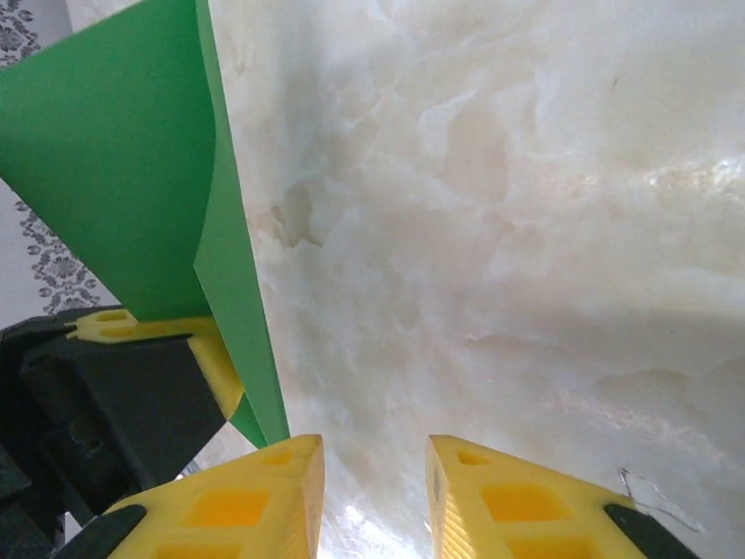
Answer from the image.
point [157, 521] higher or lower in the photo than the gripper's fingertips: Lower
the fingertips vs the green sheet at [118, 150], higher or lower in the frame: Lower
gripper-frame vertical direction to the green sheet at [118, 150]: Up
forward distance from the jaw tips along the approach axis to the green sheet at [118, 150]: 0.078 m
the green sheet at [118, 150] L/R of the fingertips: Left
